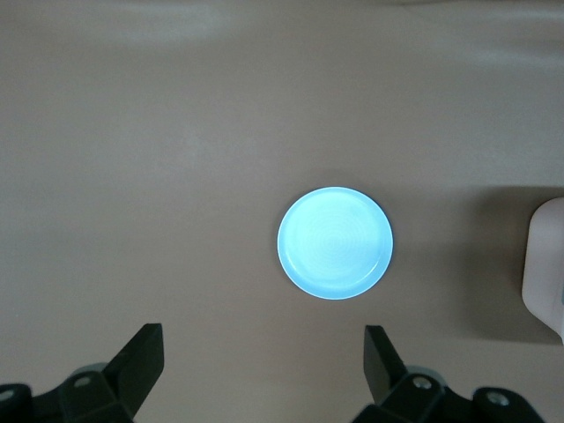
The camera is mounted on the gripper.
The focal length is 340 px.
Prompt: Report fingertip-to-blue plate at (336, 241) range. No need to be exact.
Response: 0.42 m.

